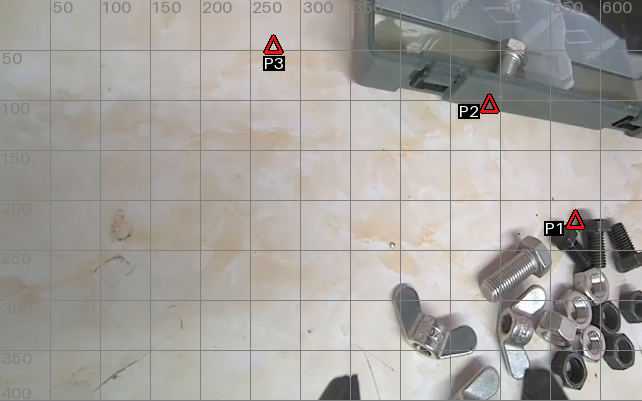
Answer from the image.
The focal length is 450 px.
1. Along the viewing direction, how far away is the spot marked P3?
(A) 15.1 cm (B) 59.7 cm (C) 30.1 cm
(C)
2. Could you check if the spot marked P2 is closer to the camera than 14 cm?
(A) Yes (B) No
(B)
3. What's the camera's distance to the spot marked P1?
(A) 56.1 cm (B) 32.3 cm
(B)
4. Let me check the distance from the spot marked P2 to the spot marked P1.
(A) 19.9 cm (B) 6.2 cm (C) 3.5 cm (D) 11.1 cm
(D)
